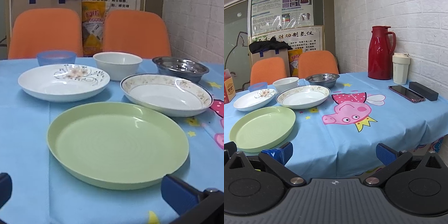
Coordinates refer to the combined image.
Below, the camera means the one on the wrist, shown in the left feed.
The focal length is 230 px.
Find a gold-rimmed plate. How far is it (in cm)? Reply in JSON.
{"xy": [166, 95], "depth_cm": 44.3}
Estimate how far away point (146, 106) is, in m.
0.350
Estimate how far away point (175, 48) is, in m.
1.333
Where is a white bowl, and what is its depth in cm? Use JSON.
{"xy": [117, 66], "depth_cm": 47.6}
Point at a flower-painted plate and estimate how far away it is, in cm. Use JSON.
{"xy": [63, 83], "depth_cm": 48.9}
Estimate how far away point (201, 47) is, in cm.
104.4
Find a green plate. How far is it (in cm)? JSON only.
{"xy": [117, 144], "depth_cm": 29.8}
